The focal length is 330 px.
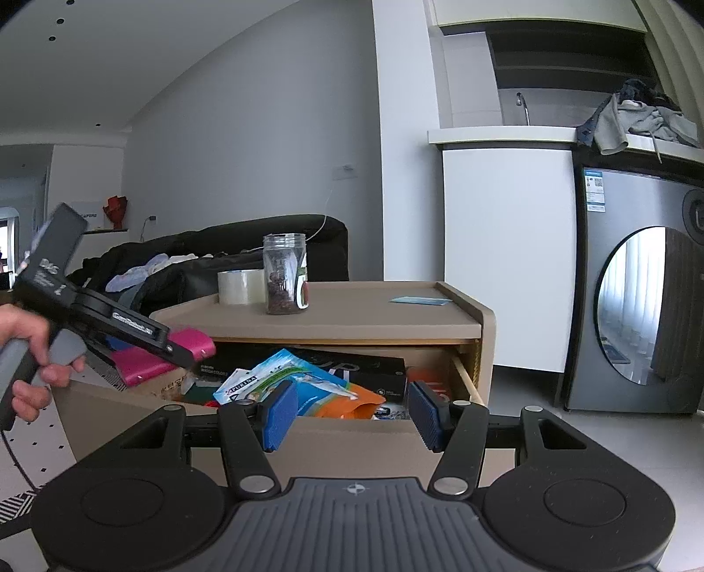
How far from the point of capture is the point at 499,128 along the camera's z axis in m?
0.884

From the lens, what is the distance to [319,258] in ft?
5.189

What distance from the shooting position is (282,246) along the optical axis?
0.420 metres

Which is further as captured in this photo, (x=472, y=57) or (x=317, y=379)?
(x=472, y=57)

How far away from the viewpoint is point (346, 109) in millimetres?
1749

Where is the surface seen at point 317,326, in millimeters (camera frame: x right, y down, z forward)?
(-39, 16, 365)

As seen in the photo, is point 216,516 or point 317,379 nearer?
point 216,516

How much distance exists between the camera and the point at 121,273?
1.857m

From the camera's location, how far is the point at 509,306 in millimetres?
1012

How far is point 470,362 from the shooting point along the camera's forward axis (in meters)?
0.380

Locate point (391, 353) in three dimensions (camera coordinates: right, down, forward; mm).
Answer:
(53, 57, 452)

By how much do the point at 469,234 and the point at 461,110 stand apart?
725mm

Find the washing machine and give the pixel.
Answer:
[643, 290]

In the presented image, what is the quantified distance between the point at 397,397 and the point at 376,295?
0.236m

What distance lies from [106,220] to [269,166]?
3.076 metres

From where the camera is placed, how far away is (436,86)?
3.558 ft

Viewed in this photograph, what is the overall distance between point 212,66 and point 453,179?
275.9 cm

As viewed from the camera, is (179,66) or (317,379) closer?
(317,379)
